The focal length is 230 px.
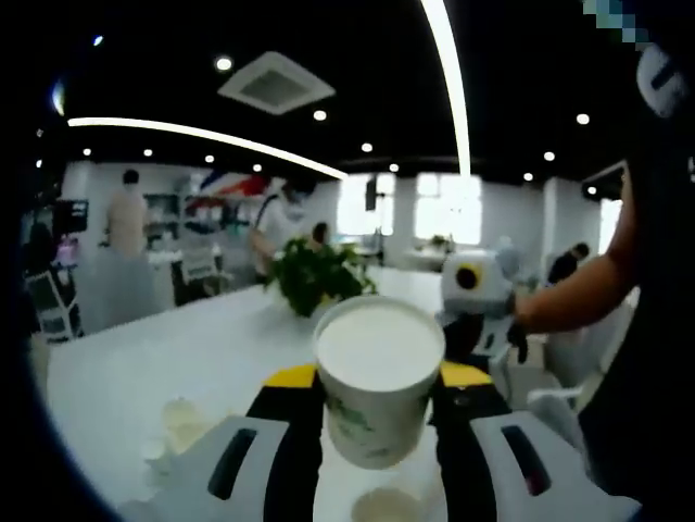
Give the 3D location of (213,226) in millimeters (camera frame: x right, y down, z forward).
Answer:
(-3615, -933, 4359)

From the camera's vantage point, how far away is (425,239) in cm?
572.1

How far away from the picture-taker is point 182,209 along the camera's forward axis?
362.6 cm

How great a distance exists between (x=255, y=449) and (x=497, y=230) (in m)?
5.895

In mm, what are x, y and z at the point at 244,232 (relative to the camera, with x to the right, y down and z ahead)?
(-2890, -808, 4705)

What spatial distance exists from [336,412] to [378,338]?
0.038m

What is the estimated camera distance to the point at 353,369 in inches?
3.05

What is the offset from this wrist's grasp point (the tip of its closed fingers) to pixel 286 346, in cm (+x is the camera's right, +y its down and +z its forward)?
(-26.1, 19.3, 53.1)

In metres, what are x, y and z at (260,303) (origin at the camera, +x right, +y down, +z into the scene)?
(-0.521, 0.171, 0.992)

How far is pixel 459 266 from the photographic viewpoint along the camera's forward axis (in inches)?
8.67

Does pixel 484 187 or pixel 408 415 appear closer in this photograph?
pixel 408 415

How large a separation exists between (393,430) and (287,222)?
5.175 feet

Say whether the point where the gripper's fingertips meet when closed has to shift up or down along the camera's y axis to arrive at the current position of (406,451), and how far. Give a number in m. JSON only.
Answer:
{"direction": "down", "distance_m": 0.046}

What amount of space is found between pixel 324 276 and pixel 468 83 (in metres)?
2.875

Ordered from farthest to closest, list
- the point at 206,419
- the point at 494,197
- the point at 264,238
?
the point at 494,197 > the point at 264,238 > the point at 206,419

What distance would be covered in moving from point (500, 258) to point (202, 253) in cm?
302.5

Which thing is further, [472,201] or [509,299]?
[472,201]

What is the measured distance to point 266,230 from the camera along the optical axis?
4.623 ft

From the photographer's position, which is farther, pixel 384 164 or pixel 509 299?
pixel 384 164

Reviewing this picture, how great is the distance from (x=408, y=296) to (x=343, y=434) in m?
1.203

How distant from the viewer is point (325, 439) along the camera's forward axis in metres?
0.329

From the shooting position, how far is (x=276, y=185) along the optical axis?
6.033 meters

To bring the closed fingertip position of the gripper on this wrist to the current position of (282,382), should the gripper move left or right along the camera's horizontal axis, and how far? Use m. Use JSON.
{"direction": "left", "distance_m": 0.037}

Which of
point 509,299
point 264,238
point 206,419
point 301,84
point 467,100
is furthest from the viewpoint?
point 467,100

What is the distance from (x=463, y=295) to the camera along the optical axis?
221 millimetres

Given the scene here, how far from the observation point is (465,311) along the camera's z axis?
229mm

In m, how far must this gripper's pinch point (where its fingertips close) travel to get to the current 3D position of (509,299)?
0.164
